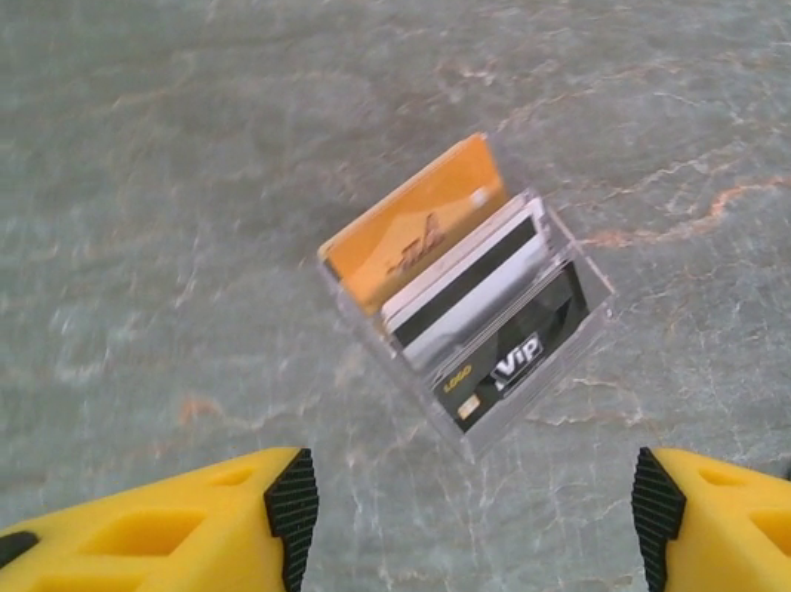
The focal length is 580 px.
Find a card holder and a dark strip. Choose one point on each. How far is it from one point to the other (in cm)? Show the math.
Card holder: pixel (485, 326), depth ≈ 26.7 cm
Dark strip: pixel (492, 259), depth ≈ 26.8 cm
Difference in the image plane ≈ 3.1 cm
Depth difference = 26.8 − 26.7 = 0.1 cm
Total distance = √(difference in the image plane² + depth difference²) = √(3.1² + 0.1²) = 3.1 cm
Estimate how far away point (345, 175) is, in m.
0.328
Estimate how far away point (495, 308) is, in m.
0.272
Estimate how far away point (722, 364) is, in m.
0.331
